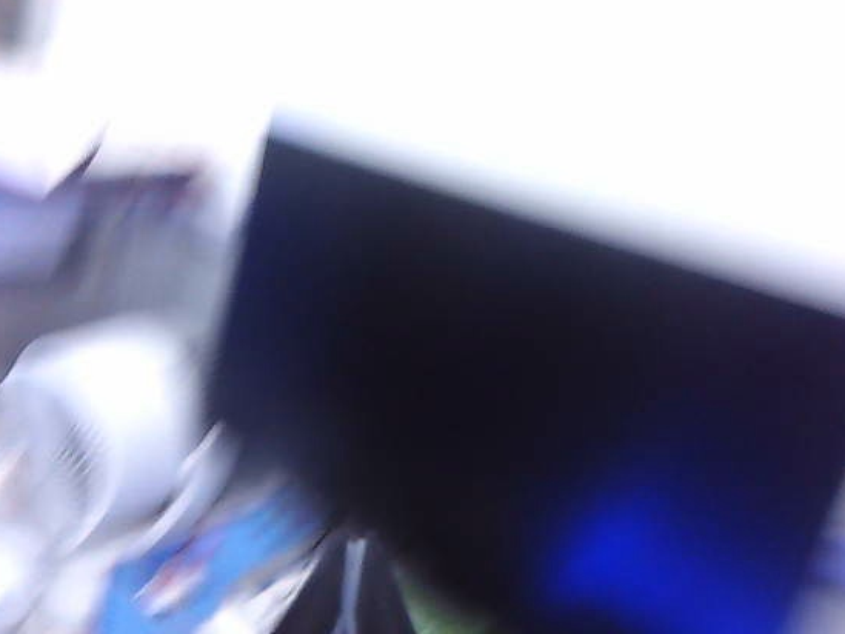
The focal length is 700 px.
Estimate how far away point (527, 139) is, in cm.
65.0
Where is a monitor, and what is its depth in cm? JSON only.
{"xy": [536, 420], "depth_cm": 50.2}
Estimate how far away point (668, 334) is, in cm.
44.7
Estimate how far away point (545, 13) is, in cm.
63.4
